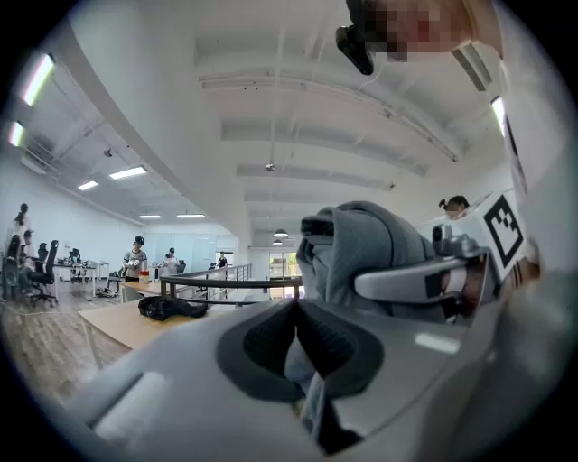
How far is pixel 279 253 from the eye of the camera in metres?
6.70

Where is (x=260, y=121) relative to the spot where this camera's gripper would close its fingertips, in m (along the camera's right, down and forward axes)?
(-0.595, -2.088, 1.999)

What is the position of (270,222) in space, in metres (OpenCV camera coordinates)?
(-1.032, -0.380, 6.448)

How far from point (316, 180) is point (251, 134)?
2405 mm

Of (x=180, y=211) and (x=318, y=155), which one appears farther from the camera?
(x=180, y=211)

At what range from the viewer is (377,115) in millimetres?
1836

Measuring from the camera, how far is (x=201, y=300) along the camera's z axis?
1.25m

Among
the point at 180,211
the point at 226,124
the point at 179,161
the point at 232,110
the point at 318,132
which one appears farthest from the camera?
the point at 180,211

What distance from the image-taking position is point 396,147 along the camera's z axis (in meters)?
2.55

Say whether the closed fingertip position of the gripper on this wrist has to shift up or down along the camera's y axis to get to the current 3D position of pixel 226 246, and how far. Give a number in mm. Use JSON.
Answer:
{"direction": "down", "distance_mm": 653}

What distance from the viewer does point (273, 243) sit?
6705 millimetres

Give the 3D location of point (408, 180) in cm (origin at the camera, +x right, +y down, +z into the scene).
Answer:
(394.3, -171.0, 363.6)

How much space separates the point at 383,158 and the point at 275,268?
6094 millimetres

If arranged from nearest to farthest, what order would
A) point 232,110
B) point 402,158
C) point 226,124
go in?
point 232,110, point 226,124, point 402,158

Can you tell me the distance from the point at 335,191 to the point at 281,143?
2988mm

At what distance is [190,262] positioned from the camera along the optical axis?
4861mm

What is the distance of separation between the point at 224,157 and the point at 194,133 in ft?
4.32

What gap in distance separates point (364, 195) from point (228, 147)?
204.01 inches

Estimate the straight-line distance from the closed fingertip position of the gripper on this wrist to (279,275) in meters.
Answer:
6.78

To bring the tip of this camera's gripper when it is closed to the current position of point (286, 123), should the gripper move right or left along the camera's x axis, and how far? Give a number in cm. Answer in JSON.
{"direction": "left", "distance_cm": 11.0}

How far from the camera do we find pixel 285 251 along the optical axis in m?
6.71

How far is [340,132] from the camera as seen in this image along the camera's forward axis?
2378 millimetres

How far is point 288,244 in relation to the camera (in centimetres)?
677.2

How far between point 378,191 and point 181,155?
6.11m

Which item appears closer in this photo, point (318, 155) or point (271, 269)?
point (318, 155)

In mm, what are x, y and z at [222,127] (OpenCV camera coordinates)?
(-1356, -2011, 2123)
